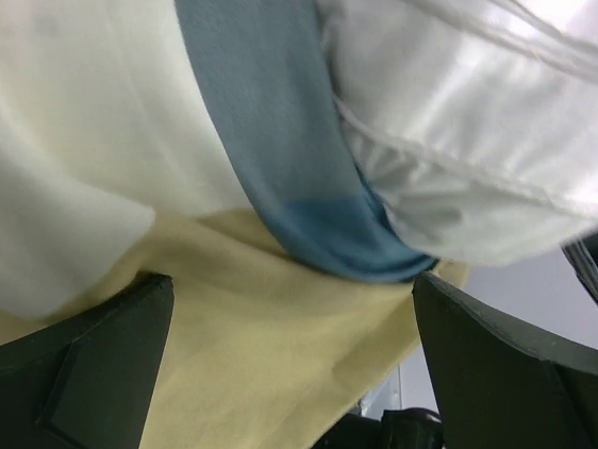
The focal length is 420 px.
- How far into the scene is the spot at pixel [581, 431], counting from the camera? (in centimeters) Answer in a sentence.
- The depth is 6.3 centimetres.
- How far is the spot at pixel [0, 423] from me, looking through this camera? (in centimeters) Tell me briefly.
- Estimated at 6.2 centimetres.
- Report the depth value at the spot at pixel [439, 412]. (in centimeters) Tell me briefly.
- Approximately 12.3 centimetres.
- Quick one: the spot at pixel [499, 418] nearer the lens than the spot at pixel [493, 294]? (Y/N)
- Y.
